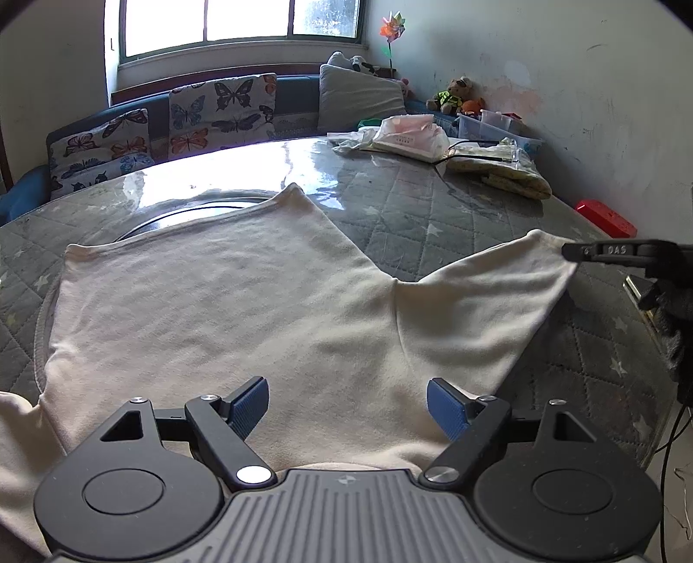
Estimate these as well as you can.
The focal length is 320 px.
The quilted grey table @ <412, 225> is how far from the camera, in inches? Its depth is about 13.2 in.
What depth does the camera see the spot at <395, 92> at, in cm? About 175.4 cm from the camera.
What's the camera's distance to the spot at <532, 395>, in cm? 18.8 cm, roughly.
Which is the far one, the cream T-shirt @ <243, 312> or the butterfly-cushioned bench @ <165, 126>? The butterfly-cushioned bench is the farther one.
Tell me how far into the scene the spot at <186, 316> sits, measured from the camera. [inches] About 8.5 in from the camera.
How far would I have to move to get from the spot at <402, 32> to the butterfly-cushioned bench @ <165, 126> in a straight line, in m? About 1.689 m, straight-line.
